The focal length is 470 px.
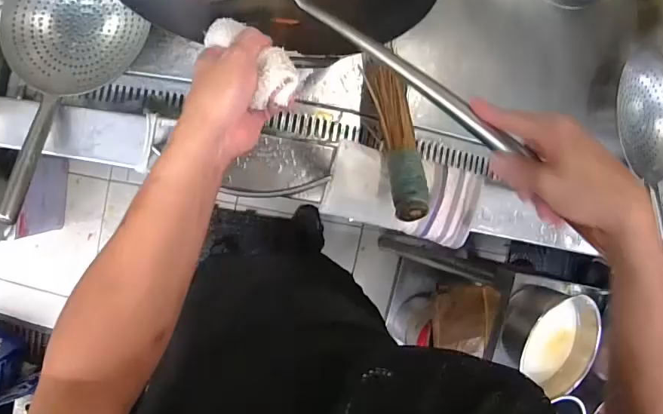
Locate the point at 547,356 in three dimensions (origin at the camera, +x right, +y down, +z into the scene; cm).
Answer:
(37.7, 23.9, 69.2)

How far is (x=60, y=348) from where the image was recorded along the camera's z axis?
282 mm

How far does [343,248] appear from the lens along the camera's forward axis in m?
1.484

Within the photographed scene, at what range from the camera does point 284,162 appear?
2.114 feet

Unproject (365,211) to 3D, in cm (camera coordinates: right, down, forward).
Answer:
(4.9, 0.6, 65.4)

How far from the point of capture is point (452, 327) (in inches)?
41.32

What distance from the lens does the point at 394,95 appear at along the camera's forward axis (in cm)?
66.5

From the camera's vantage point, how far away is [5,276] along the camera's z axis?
1.285 meters

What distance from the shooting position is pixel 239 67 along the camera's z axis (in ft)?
1.148

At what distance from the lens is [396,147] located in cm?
64.8

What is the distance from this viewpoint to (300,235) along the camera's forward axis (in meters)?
1.413
